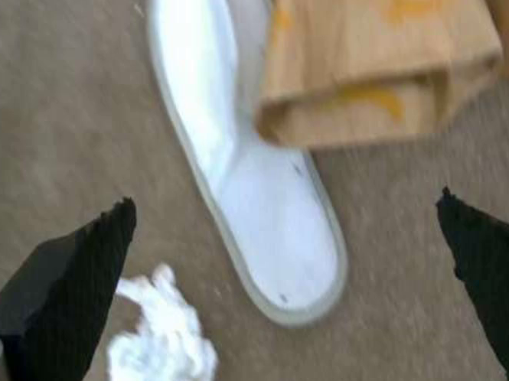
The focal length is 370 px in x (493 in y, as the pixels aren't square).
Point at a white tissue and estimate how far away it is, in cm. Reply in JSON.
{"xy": [165, 359], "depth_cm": 28.8}
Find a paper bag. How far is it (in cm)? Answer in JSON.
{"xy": [385, 41], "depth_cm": 26.5}
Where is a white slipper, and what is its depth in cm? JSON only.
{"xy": [262, 190], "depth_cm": 30.1}
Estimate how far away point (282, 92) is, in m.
0.256
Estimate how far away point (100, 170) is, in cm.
32.4
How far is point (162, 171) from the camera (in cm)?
32.3
